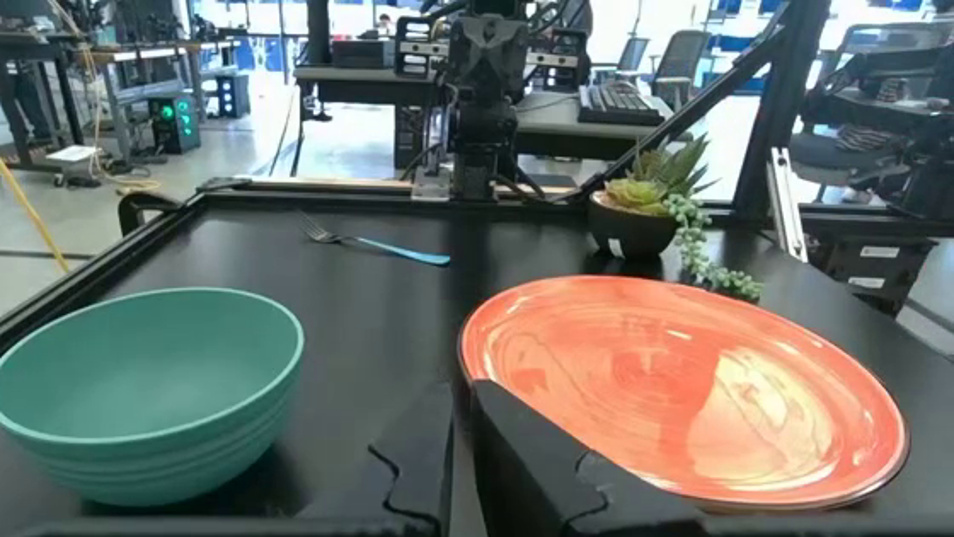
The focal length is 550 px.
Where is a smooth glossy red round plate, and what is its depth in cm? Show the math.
Location: (709, 394)
Opposite edges: (503, 293), (882, 483)
Size in the image = √((882 − 503)² + (483 − 293)²) = 424 px
Real size ≈ 26.1 cm
Distance from the camera = focal length × real size ÷ size in the image = 550 × 26.1 ÷ 424 = 33.9 cm
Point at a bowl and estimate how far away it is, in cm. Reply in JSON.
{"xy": [138, 392], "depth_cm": 33.6}
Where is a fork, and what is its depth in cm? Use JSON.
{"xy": [319, 236], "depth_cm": 63.9}
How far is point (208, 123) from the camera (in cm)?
537.8
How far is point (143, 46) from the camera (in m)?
4.140
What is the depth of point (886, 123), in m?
0.741
